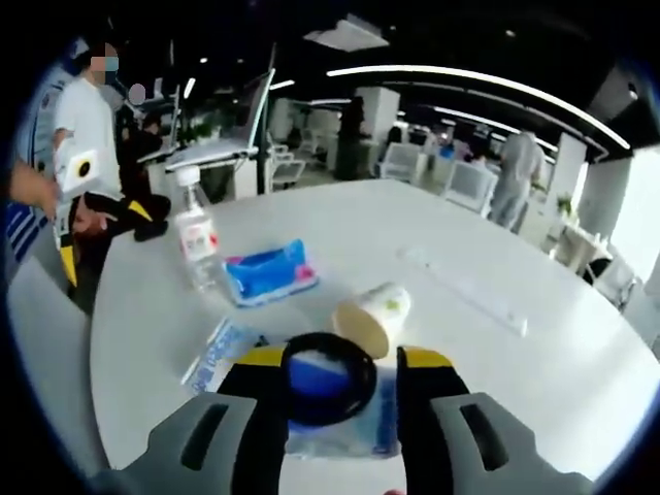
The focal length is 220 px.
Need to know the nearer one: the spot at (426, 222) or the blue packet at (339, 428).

The nearer one is the blue packet at (339, 428).

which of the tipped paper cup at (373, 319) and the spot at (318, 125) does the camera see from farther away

The more distant is the spot at (318, 125).

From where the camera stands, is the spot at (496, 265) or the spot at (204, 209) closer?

The spot at (204, 209), I think.

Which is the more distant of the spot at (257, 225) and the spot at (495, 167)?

My answer is the spot at (495, 167).

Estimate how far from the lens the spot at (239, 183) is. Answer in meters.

1.755 m from the camera.

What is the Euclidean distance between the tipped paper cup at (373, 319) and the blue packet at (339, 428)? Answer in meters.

They're about 0.111 m apart.

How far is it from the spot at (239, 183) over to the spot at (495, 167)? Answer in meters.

Roughly 2.704 m.

